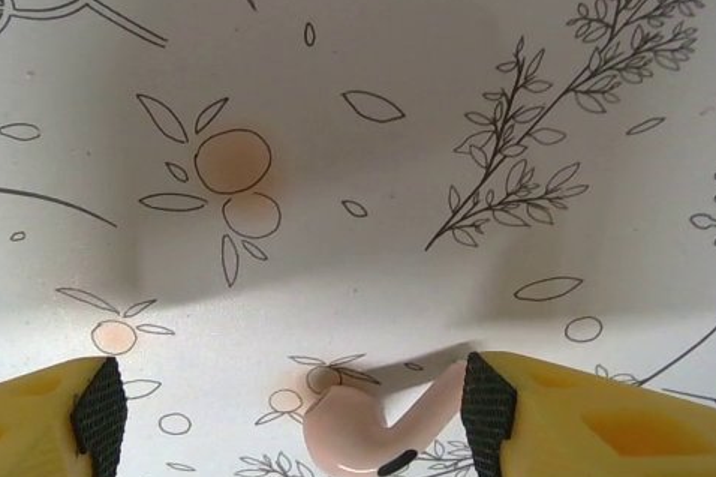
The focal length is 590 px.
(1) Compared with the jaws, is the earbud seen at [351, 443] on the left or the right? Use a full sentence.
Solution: From the hand's current position, the earbud seen at [351, 443] is to the right.
